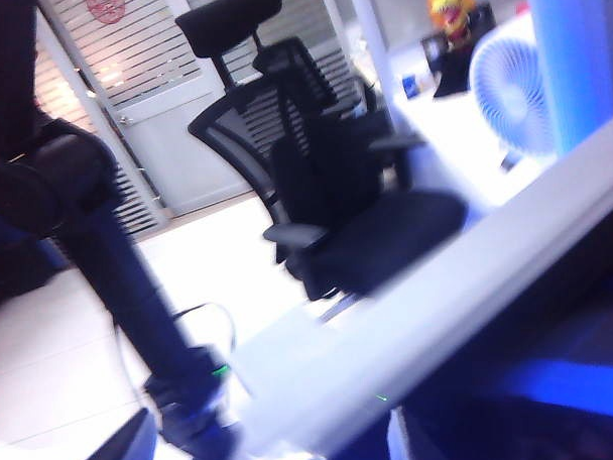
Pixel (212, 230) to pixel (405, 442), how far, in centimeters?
247.3cm.
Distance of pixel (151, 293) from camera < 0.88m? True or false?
True.
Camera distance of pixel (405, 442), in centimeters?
8.7cm.
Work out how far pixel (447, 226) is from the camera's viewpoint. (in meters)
1.143m.
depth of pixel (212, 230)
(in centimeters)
250.2cm.
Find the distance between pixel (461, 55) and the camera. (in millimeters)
1058mm.
